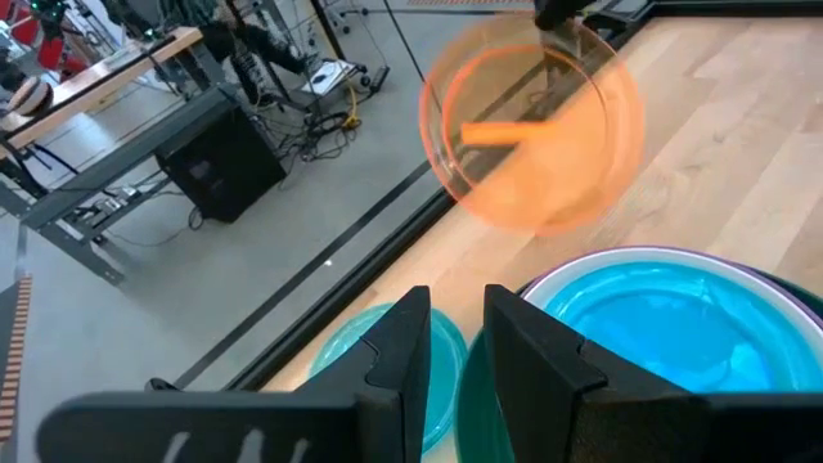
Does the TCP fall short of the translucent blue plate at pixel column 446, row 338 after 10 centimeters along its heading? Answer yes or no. Yes
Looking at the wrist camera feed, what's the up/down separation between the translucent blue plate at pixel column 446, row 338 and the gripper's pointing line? Down 16.5 centimeters
